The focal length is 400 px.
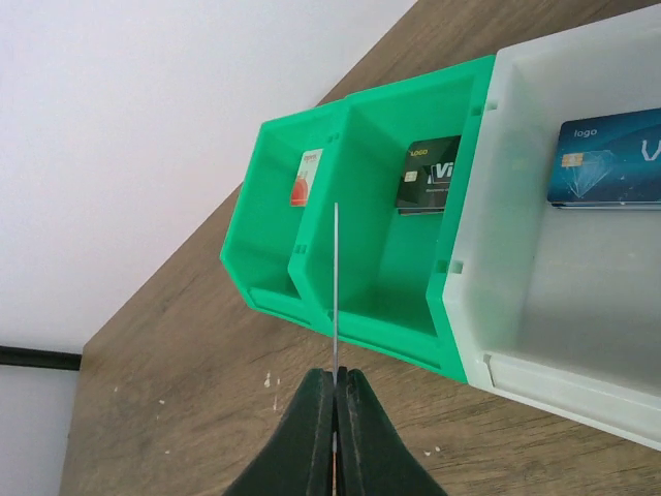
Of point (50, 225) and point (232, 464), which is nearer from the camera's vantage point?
point (232, 464)

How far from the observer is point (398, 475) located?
0.05 meters

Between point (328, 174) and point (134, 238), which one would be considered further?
point (134, 238)

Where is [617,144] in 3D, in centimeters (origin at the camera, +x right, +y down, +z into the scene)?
(16.1, -5.8, 22.3)

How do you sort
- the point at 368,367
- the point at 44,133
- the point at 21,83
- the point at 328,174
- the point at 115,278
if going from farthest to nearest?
1. the point at 115,278
2. the point at 44,133
3. the point at 21,83
4. the point at 368,367
5. the point at 328,174

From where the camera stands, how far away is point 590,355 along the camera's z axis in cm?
21.3

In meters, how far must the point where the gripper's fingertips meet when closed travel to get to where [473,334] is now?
0.13

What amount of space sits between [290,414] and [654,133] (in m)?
0.25

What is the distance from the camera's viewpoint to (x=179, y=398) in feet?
1.69

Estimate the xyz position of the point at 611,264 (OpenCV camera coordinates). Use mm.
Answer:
(155, 9, 217)

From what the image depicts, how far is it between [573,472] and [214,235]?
49.3cm

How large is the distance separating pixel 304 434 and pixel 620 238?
22.7cm

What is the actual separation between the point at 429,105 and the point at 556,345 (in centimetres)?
17.0

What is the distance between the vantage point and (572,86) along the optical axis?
0.21m

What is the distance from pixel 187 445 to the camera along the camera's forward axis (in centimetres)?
46.9

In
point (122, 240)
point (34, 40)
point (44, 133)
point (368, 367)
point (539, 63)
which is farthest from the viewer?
point (122, 240)

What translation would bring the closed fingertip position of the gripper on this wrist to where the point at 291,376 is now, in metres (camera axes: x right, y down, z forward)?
(-0.036, 0.086, 0.283)

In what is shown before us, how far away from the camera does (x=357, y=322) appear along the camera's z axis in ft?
0.92

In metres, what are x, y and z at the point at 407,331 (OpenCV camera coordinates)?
(0.049, 0.052, 0.250)

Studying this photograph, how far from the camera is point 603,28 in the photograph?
18.3cm

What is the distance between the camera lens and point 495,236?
0.21 m

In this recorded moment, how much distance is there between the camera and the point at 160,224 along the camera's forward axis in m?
0.61

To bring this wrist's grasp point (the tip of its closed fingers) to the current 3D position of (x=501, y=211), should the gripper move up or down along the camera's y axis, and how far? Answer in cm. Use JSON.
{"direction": "up", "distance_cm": 5.4}

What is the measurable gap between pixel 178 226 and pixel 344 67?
1.139 feet

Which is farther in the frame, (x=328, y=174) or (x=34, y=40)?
(x=34, y=40)

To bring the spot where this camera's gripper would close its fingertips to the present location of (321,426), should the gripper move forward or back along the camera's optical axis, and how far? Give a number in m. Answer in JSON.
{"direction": "back", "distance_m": 0.028}

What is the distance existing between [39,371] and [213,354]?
61.2 cm
